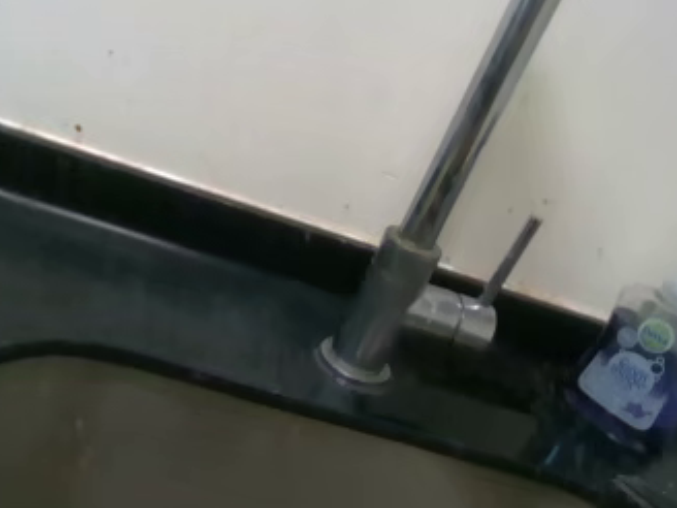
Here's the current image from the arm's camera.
To grab the soap bottle located at [663, 350], should the gripper head right or left in the camera's view? -> right
If grasping right here misses the soap bottle located at [663, 350], should the retry be further to the right or left in the camera view? -> right
